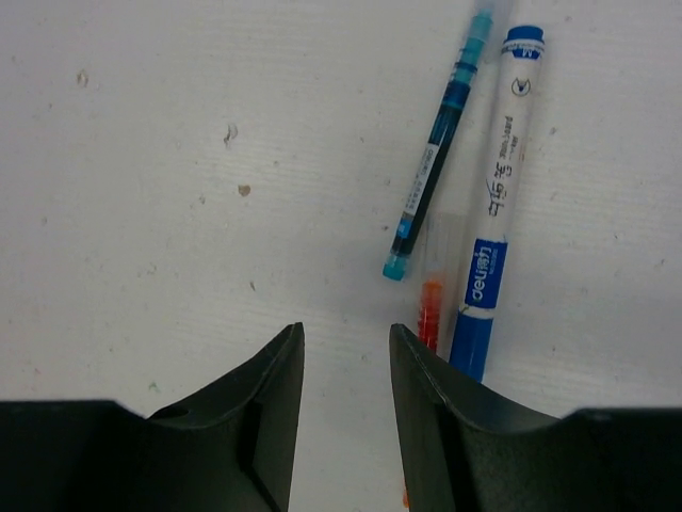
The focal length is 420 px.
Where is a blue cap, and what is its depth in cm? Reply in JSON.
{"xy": [467, 352], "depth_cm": 17.8}
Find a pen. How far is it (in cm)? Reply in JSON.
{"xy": [524, 45], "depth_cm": 15.5}
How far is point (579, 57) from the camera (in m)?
0.160
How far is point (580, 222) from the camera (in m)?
0.168
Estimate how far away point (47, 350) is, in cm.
24.9
